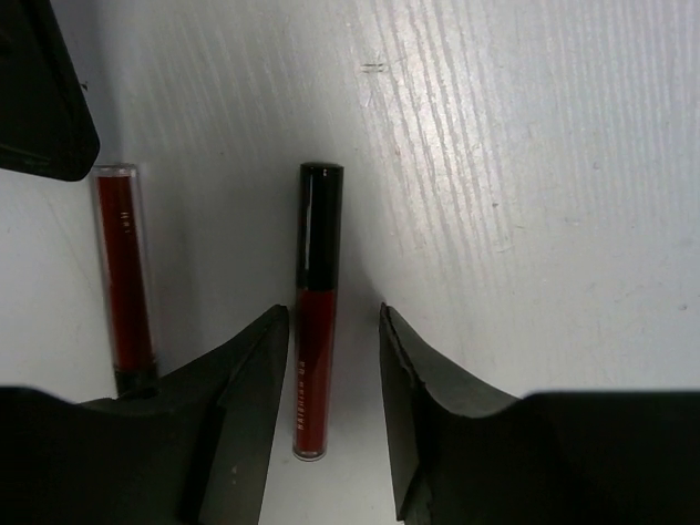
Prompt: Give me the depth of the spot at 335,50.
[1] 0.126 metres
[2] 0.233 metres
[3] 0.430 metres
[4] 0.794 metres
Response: 1

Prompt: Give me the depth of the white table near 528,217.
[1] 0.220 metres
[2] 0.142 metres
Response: 2

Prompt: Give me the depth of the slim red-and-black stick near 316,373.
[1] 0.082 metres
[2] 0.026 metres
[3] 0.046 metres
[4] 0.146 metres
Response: 4

